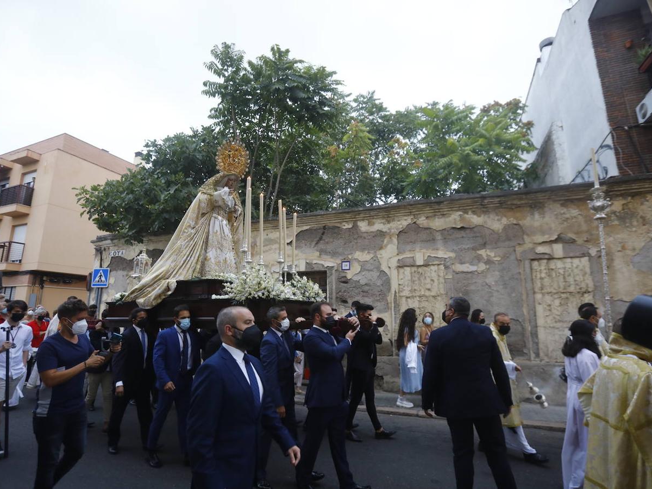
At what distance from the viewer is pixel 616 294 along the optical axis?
22.7ft

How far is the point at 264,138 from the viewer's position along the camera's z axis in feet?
39.9

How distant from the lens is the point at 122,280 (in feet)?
38.1

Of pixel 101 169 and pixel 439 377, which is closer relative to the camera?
pixel 439 377

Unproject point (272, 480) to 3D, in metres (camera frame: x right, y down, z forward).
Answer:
(-0.54, 2.39, 4.01)

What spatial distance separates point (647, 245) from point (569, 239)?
1.18 m

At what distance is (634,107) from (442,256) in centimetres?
750

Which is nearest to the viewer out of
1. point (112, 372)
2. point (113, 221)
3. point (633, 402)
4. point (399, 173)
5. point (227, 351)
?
point (633, 402)

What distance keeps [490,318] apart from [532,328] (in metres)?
0.73

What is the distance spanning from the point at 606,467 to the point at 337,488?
245 centimetres

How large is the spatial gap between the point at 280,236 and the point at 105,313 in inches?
106

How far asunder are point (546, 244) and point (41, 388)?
7.80 metres

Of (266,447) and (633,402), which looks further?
(266,447)

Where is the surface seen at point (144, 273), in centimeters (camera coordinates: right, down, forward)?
(-289, 46, 628)

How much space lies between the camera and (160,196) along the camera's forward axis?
34.6 ft

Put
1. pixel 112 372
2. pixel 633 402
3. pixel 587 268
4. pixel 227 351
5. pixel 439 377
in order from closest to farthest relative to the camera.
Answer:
pixel 633 402 → pixel 227 351 → pixel 439 377 → pixel 112 372 → pixel 587 268

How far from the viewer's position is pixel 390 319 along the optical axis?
8252 mm

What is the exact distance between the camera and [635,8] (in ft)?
36.2

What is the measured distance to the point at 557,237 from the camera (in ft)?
24.2

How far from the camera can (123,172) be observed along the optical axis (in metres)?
24.5

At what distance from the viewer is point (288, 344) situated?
4.79m

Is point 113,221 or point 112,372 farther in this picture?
point 113,221

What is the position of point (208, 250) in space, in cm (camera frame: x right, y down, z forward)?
(-159, 7, 534)
